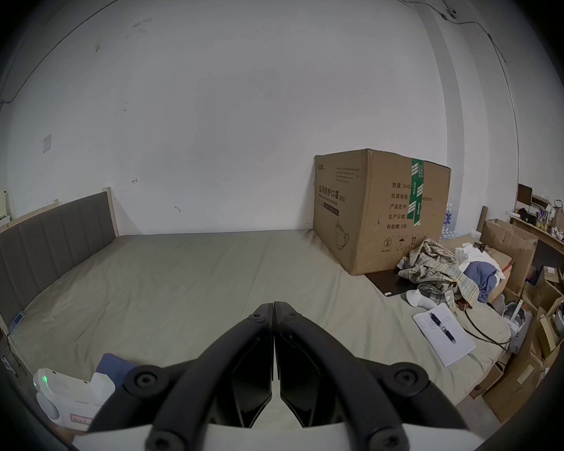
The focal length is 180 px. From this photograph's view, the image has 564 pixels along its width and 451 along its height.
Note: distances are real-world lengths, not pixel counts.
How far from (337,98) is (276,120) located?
45.7 centimetres

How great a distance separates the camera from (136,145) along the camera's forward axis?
3.011ft

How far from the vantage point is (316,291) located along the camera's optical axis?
0.610m

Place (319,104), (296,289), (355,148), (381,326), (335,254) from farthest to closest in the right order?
(355,148) → (319,104) → (335,254) → (296,289) → (381,326)

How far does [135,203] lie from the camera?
3.405 feet

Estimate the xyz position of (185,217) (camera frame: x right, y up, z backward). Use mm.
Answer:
(-654, 52, -1131)

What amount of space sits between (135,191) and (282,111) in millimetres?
1145

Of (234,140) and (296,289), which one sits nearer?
(296,289)

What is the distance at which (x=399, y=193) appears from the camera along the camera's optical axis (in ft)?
2.032

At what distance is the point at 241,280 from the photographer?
0.664 m

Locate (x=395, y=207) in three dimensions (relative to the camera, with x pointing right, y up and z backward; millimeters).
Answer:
(445, 72, -634)

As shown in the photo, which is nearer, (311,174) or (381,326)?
(381,326)

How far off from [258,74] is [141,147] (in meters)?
0.925

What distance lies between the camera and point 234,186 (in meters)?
1.124

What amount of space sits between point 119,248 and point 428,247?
5.512 ft

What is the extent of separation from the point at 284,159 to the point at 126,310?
1.129 meters

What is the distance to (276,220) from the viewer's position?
1.233 metres

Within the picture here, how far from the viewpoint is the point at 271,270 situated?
29.21 inches

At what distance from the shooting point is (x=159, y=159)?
0.985m

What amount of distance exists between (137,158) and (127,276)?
836 millimetres

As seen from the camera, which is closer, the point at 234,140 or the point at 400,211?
the point at 400,211

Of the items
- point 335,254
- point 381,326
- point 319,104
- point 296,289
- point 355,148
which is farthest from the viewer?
point 355,148

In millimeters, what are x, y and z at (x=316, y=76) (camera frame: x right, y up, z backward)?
(239, 1004, -955)
